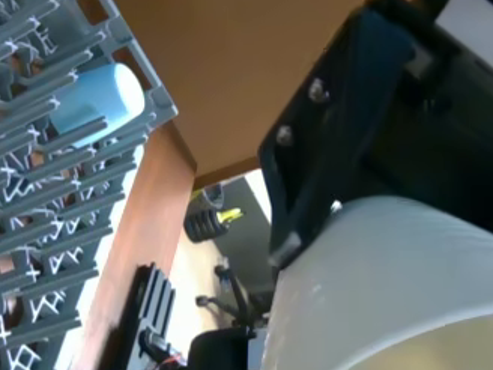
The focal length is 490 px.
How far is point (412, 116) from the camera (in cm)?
16.5
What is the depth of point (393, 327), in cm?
6.6
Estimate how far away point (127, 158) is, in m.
0.537
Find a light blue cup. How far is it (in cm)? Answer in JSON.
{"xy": [96, 101], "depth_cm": 50.4}
